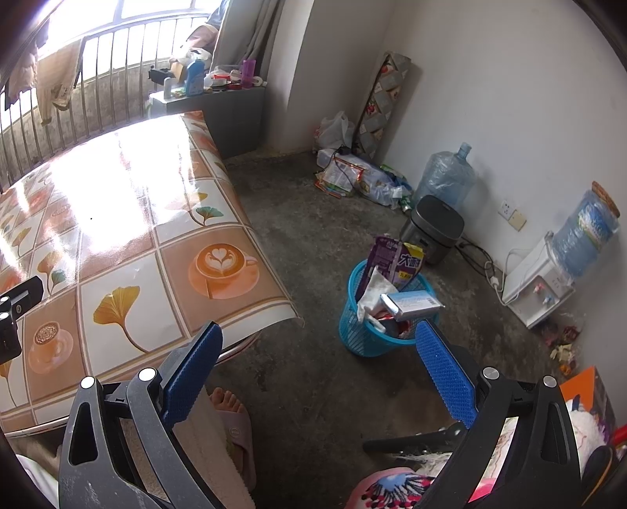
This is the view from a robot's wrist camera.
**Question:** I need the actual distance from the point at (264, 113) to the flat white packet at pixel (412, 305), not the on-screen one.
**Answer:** ~136.4 cm

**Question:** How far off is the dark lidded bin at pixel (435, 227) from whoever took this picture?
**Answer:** ~85.9 cm

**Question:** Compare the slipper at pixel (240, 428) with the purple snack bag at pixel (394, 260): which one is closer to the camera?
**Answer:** the slipper

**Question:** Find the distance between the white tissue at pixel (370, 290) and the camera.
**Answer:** ~56.7 cm

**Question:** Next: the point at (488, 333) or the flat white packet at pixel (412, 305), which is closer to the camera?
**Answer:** the flat white packet at pixel (412, 305)

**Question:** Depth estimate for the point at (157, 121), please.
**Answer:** ~36.5 cm

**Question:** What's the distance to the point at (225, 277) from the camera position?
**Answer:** ~18.4 cm

